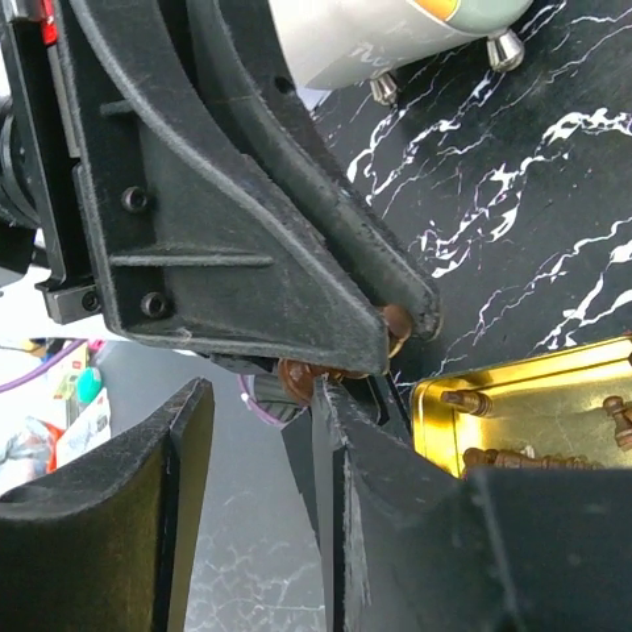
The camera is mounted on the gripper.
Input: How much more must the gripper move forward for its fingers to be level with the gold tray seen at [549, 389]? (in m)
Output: 0.108
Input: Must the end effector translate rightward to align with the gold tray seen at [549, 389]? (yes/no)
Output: yes
